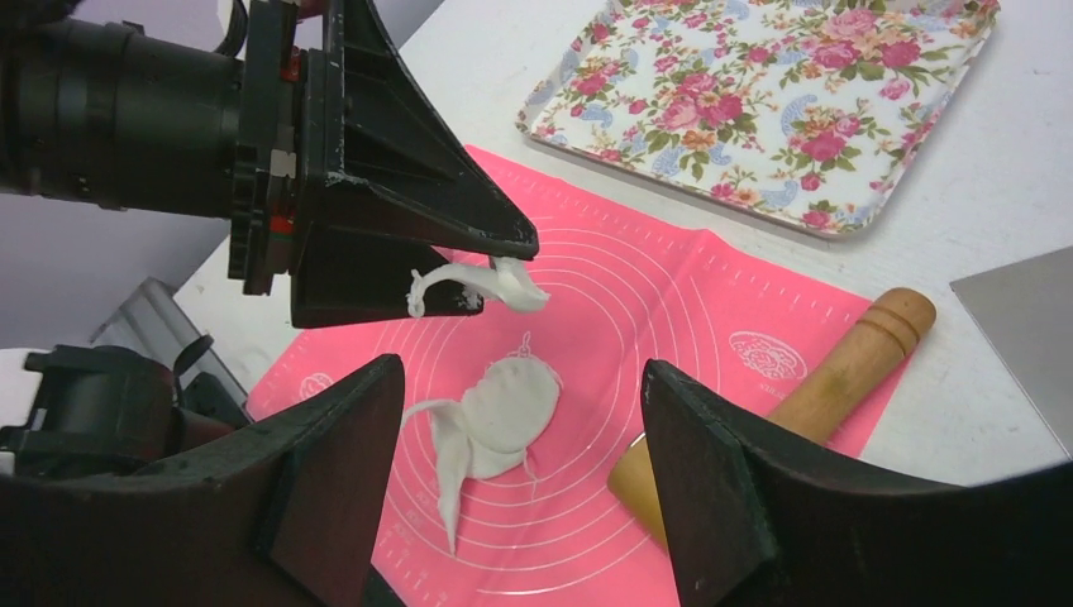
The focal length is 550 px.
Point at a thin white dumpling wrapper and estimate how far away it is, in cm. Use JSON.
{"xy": [508, 405], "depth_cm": 36.5}
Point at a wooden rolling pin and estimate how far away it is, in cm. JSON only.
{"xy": [892, 328], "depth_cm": 27.7}
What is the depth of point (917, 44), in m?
0.379
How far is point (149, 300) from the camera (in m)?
0.586
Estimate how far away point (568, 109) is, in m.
0.482
